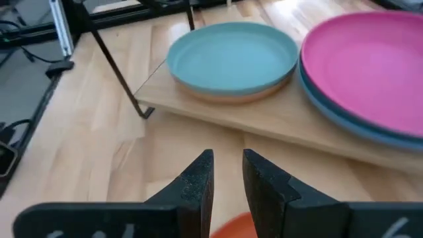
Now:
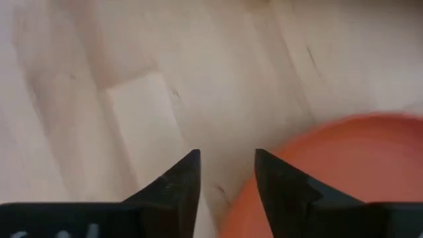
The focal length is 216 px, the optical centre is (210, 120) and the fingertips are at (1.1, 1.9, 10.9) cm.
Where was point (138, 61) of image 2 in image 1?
[169, 171]
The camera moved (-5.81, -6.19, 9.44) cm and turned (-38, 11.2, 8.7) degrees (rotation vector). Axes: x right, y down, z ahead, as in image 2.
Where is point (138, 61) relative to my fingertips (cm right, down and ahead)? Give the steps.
In image 1: (169, 171)
Lens distortion: small
Without the rotation = (169, 171) rotated by (38, -11.2, -8.7) degrees = (115, 30)
Shift in y = 30 - 61 = -31 px
Pixels from centre = 30 - 120 = -90 px
Depth = (focal length × move down - pixels from centre × move ahead) / shift = (216 × (-6.19) - (-90) × 9.44) / (-31) = (-1337.04 - (-849.6)) / (-31) = -487.44 / (-31) = 15.7 cm
Right of the camera = (x - centre x) × depth / focal length = (138 - 210) × 15.7 / 216 = -5.2 cm
Down from the camera = (y - centre y) × depth / focal length = (61 - 120) × 15.7 / 216 = -4.3 cm
From the fingertips = (right, down, depth) - fingertips = (-5.2, -4.3, 15.7) - (1.1, 1.9, 10.9) = (-6.3, -6.2, 4.8) cm
Is that point where the fingertips would close? no
